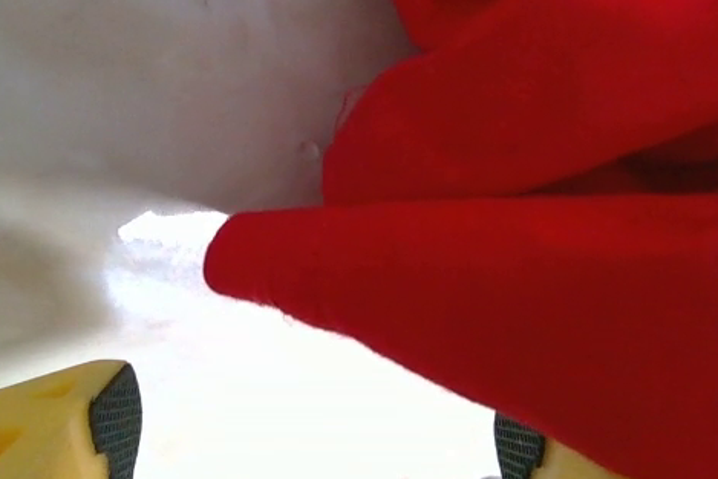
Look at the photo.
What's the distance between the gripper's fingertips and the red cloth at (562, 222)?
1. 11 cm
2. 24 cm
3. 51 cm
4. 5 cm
4
